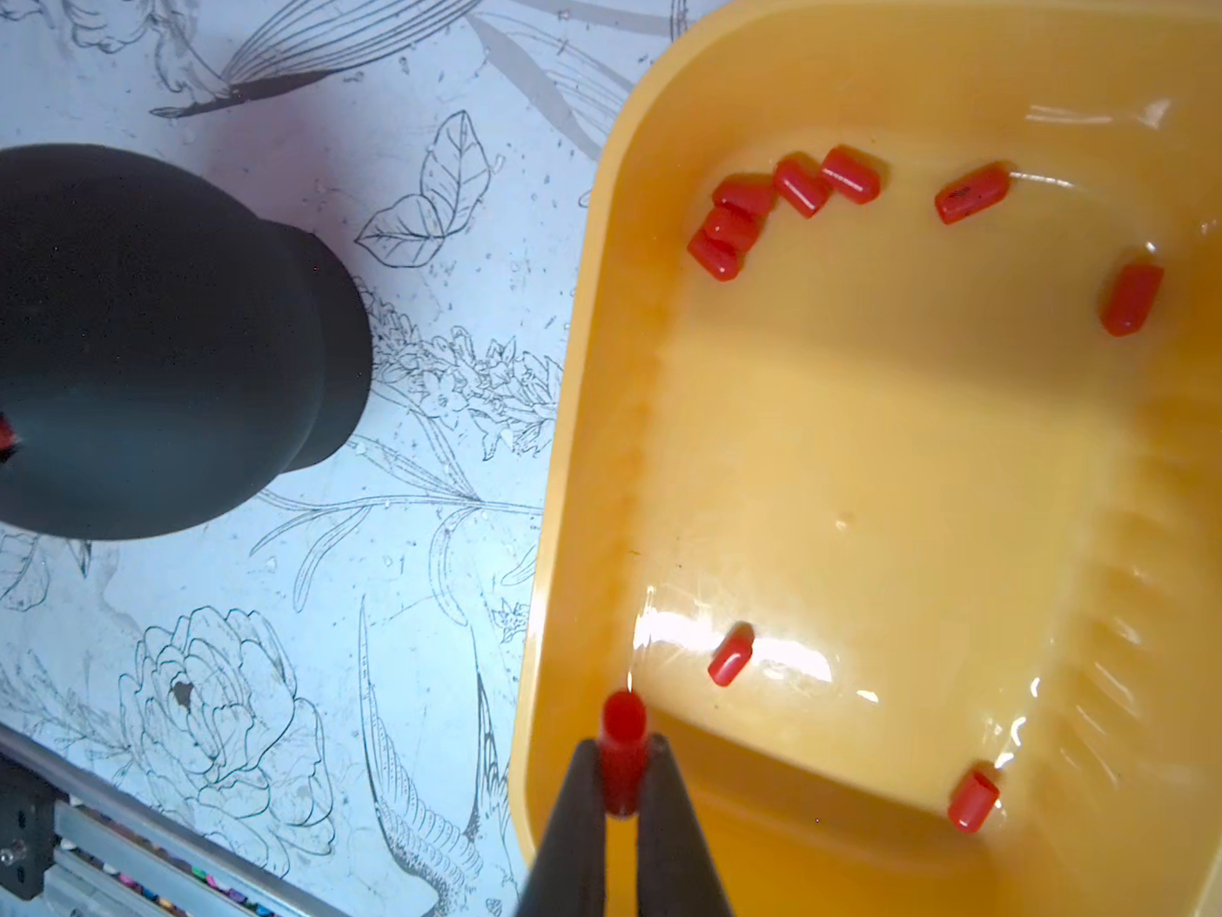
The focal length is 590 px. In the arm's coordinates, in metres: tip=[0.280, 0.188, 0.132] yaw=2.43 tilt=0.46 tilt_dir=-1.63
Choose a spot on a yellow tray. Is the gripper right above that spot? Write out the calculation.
Yellow tray: pixel (883, 468)
Spot straight below the gripper: (718, 555)
Error right in the picture ≈ 0.053 m
Error up in the picture ≈ 0.032 m
Picture right, in the arm's axes = (cos(yaw), sin(yaw)) = (cos(2.43), sin(2.43)) = (-0.757, 0.653)
Picture up, in the arm's axes = (-sin(yaw), cos(yaw)) = (-0.653, -0.757)
Move = error right * picture right + error up * picture up = 0.053 * (-0.757, 0.653) + 0.032 * (-0.653, -0.757) = (-0.061, 0.010) m
New position = tip + move = (0.280, 0.188) + (-0.061, 0.010) = (0.219, 0.198) m
Distance to move = sqrt((-0.061)^2 + 0.010^2) = 0.062 m
Lined up (within 0.02 m)? 0.062 >= 0.02, so no
